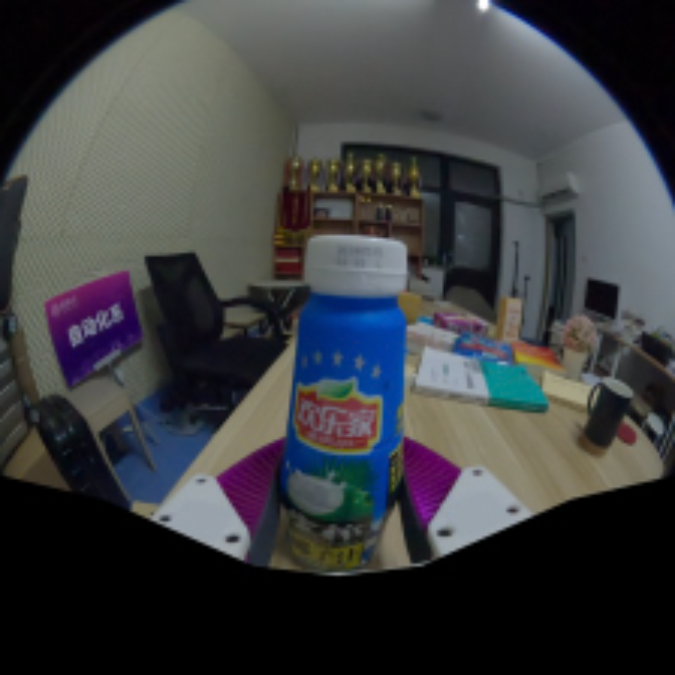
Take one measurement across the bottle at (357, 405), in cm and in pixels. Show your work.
True size ≈ 4.2 cm
Edge pixels: (291, 398), (402, 410)
Size in the image = √((402 − 291)² + (410 − 398)²) = 112 px
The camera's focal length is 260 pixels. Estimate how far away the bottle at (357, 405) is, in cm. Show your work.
Distance from the camera = focal length × true size ÷ size in the image = 260 × 4.2 ÷ 112 = 9.8 cm
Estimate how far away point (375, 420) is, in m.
0.089
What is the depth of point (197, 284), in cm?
136.4
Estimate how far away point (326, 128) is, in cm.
279.3
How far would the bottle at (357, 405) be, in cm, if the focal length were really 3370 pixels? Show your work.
Distance from the camera = focal length × true size ÷ size in the image = 3370 × 4.2 ÷ 112 = 126.4 cm
